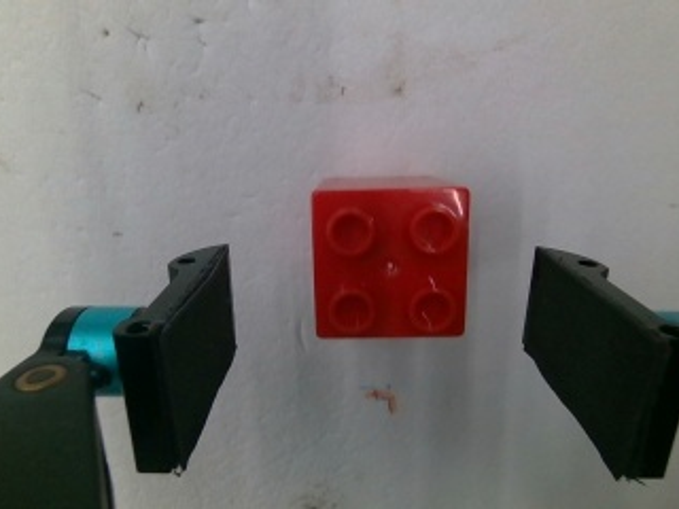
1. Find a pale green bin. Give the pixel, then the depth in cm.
I can't tell, because I don't see any pale green bin.
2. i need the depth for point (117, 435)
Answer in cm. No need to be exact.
Close to 14 cm.
